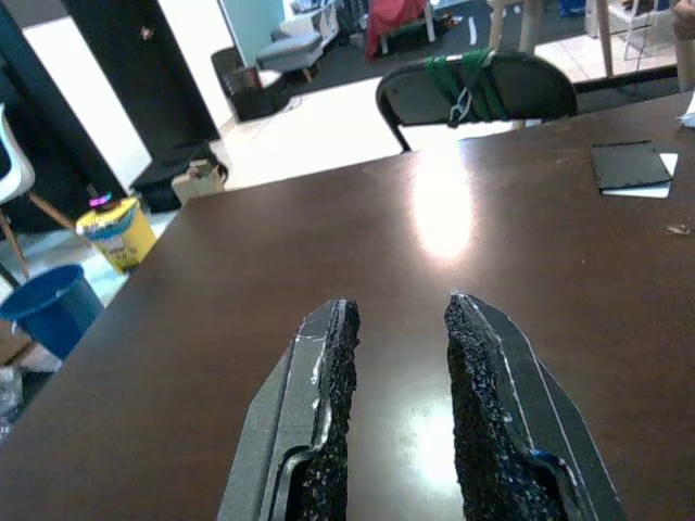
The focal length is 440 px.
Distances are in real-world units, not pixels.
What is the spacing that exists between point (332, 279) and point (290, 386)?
33.4 cm

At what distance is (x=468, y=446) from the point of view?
83 mm

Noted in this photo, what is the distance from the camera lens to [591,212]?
390 millimetres

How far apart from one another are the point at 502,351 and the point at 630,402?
0.726 feet

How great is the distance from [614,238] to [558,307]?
0.302ft

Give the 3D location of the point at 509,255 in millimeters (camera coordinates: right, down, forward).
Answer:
(134, -3, 374)

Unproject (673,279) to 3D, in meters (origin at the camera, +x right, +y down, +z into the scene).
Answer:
(0.227, 0.015, 0.309)

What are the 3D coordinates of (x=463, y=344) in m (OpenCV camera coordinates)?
(0.023, 0.018, 0.091)

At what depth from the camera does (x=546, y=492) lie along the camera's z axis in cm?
6.2

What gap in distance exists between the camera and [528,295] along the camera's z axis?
1.091 ft

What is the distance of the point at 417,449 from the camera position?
259 millimetres

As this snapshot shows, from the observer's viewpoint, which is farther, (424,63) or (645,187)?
(424,63)

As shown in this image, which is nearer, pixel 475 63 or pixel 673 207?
pixel 673 207

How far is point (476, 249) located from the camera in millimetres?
392

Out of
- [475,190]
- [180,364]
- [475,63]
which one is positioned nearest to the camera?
[180,364]

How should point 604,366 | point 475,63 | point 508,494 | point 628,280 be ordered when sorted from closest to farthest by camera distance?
point 508,494 → point 604,366 → point 628,280 → point 475,63

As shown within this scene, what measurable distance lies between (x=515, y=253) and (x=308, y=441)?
0.342 meters

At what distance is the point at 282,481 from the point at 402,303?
0.995 ft

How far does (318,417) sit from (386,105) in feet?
3.080

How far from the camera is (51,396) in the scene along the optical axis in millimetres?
385

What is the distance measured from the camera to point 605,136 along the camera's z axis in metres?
0.482

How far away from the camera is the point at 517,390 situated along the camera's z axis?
7.2cm

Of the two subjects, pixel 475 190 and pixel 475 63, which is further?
pixel 475 63
